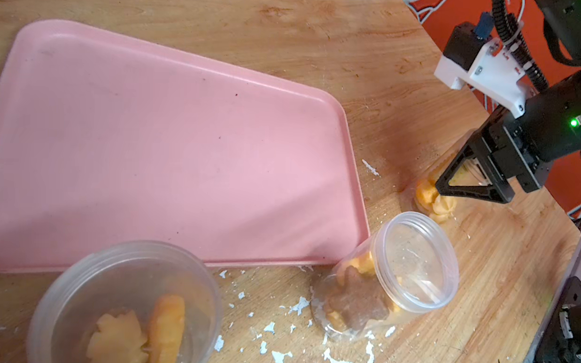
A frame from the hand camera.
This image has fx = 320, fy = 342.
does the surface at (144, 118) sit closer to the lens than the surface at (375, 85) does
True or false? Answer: true
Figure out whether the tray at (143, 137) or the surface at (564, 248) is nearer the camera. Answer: The tray at (143, 137), it seems.
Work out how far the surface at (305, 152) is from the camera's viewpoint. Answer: Estimated at 37 cm.
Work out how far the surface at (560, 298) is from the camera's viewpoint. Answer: Around 39 cm.
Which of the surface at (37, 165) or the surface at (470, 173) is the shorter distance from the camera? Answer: the surface at (37, 165)
